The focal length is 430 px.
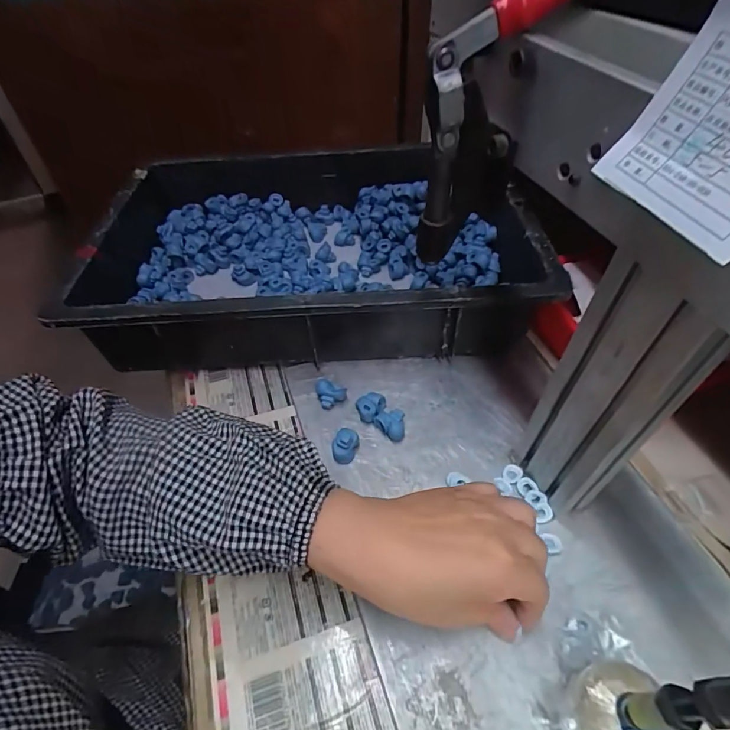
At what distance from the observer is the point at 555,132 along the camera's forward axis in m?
0.22

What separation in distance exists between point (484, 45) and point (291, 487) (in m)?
0.27

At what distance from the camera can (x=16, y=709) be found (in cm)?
18.8

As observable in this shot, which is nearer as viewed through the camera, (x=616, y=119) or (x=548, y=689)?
(x=616, y=119)

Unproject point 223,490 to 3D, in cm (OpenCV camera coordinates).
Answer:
(-8.7, 7.7, 26.5)

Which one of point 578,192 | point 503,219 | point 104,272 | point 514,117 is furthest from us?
point 503,219

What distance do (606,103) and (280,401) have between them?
33.7 cm

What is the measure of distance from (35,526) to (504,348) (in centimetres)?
39.9

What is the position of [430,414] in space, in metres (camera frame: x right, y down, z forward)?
(0.060, 0.046, 0.400)

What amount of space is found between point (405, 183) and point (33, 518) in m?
0.52

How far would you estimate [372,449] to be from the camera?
37.5cm

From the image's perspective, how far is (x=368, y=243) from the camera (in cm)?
54.7

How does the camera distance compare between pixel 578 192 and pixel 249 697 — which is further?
pixel 249 697

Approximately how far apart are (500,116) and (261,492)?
257mm

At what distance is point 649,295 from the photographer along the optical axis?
0.20m

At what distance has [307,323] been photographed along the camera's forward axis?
1.237ft

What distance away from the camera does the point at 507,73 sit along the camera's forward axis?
0.761ft

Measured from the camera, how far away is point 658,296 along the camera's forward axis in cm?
20.0

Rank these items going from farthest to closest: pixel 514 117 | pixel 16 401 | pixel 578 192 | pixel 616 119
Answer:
1. pixel 16 401
2. pixel 514 117
3. pixel 578 192
4. pixel 616 119

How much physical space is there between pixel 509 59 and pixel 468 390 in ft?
0.88

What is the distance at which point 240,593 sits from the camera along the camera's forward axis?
1.018ft

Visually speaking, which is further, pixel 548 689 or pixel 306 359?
pixel 306 359

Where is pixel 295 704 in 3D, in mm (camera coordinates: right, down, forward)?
(-43, 210, 269)
